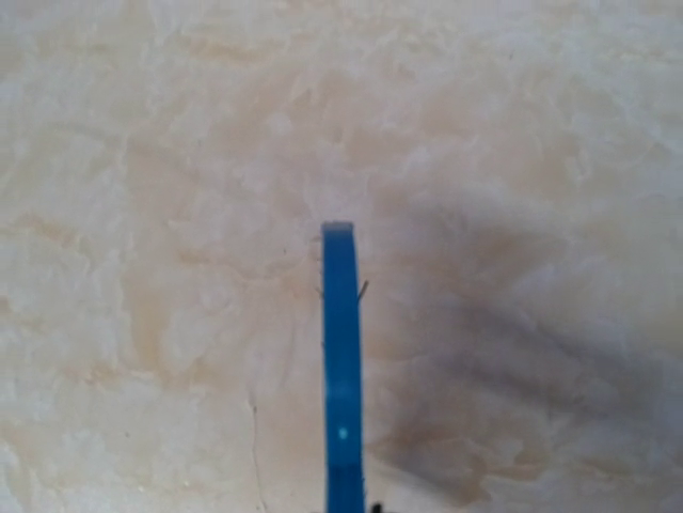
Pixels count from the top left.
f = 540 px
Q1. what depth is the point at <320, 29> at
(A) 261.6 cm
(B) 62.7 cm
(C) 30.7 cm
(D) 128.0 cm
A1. C

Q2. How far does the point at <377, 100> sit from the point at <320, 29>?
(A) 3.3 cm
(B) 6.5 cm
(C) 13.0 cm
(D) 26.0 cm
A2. B

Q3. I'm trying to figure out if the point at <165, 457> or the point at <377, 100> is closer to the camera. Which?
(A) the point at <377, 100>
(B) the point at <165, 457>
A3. B

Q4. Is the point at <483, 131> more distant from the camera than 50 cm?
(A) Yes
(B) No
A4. B

